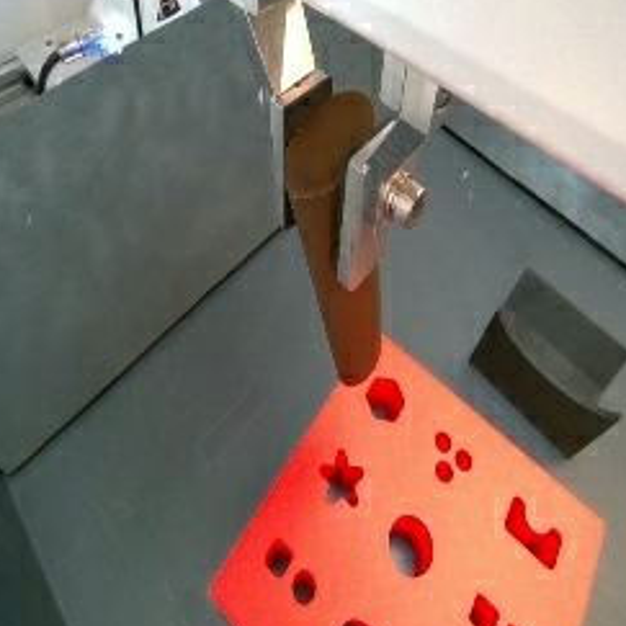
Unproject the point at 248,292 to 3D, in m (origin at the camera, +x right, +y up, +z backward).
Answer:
(-0.075, 0.018, -0.471)

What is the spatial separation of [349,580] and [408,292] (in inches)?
10.25

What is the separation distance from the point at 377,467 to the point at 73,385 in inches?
11.72

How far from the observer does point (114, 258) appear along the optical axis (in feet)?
1.313

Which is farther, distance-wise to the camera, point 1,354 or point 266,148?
point 266,148

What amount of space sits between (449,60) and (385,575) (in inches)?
11.75

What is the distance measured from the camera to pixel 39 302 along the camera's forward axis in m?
0.366

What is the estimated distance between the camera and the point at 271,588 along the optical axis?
0.299 meters

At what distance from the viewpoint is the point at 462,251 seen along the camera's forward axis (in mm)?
513

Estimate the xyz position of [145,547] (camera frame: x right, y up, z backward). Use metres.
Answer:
(-0.148, -0.156, -0.350)

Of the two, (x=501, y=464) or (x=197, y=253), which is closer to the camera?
(x=501, y=464)

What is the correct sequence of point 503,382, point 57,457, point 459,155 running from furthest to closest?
point 459,155 → point 503,382 → point 57,457

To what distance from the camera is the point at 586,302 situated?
1.596 feet

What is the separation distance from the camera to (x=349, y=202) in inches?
4.70

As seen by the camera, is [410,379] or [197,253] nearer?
[410,379]

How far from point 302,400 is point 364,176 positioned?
32.1cm

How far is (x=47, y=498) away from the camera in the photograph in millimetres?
363

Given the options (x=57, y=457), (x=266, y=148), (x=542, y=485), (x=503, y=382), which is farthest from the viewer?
(x=266, y=148)

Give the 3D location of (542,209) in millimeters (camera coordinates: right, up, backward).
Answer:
(310, 105, -550)

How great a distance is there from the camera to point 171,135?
1.383 feet

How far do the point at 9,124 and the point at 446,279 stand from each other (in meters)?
0.462

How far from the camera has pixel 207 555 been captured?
350mm

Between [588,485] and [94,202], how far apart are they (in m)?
0.521
